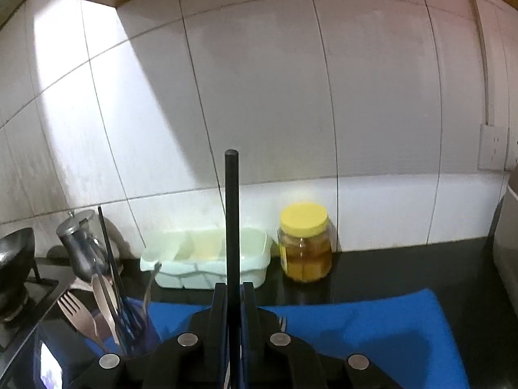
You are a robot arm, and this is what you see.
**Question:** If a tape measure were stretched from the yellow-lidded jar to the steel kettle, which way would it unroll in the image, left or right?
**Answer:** left

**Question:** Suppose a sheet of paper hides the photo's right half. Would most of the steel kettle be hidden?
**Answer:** no

